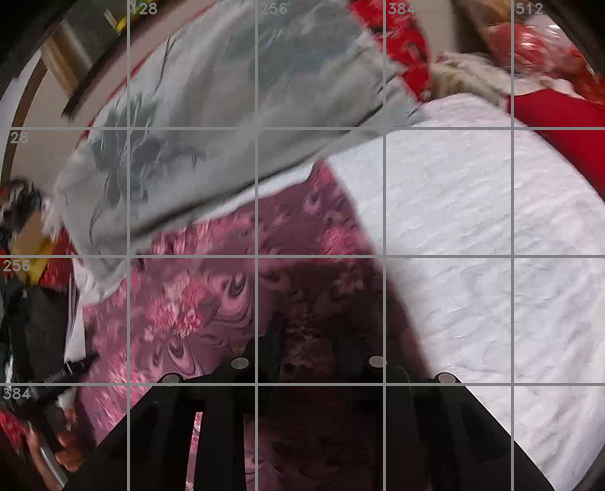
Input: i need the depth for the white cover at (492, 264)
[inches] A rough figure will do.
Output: 4
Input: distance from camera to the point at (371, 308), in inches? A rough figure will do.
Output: 5
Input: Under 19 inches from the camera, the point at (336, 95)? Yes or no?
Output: Yes.
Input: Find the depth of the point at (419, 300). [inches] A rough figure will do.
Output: 5
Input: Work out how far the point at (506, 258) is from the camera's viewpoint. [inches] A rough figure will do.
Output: 4
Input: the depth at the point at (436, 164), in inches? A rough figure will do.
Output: 7
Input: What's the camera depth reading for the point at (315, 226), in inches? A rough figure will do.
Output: 6
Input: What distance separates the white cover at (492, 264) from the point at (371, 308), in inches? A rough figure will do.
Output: 3
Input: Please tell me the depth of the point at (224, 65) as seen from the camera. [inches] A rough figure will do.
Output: 7
